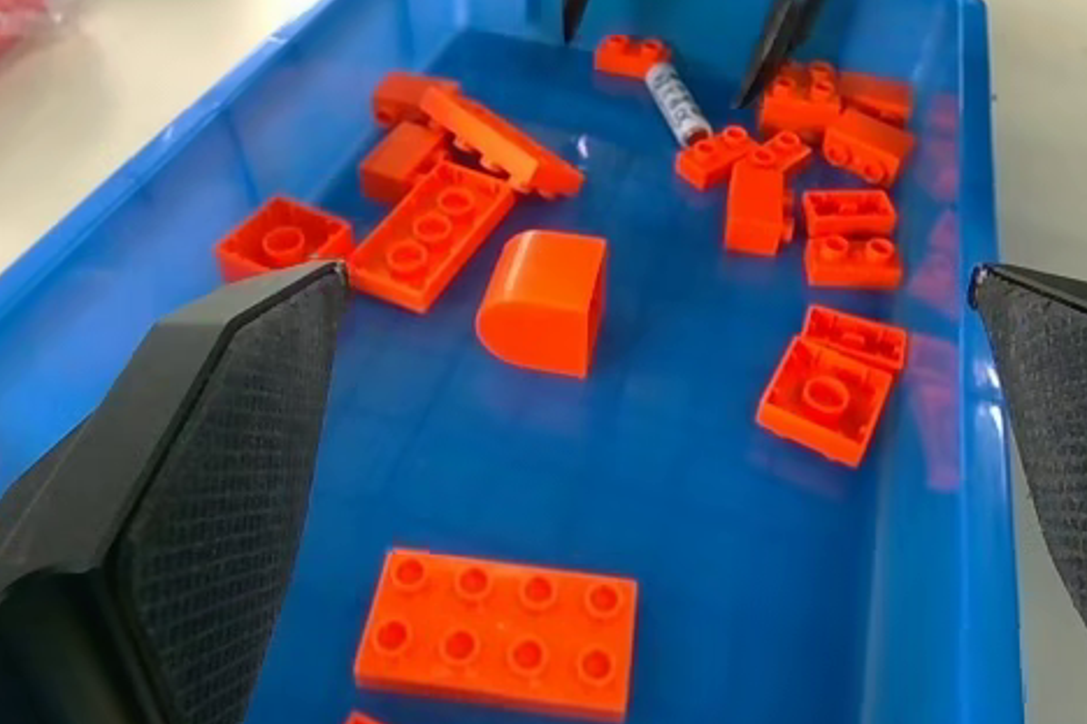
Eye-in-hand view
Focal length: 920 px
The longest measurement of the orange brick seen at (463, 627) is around 2.3 inches.
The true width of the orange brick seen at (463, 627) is 1.1 inches.
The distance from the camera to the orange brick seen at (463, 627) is 7.7 inches.
